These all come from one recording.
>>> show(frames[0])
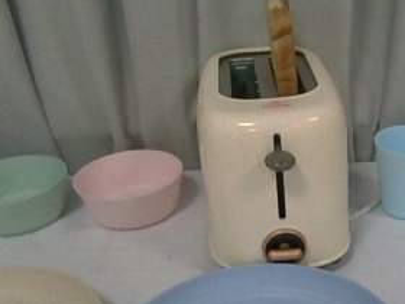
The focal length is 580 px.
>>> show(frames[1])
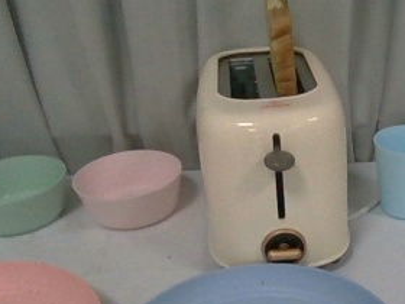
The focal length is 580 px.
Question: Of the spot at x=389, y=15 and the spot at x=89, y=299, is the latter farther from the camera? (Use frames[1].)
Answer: no

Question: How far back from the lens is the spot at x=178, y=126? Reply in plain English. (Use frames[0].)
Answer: Roughly 0.717 m.

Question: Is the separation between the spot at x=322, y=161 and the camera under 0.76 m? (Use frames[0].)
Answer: yes

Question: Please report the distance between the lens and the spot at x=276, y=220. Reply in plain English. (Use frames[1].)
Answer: Roughly 0.497 m from the viewpoint.

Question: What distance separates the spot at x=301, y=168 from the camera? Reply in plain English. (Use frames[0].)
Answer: Estimated at 0.477 m.

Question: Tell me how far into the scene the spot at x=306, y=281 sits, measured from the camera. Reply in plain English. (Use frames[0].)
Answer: Somewhere near 0.490 m.

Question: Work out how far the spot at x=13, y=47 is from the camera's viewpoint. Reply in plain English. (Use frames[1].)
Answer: The depth is 0.698 m.

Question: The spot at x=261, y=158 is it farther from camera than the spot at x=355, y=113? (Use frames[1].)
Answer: no

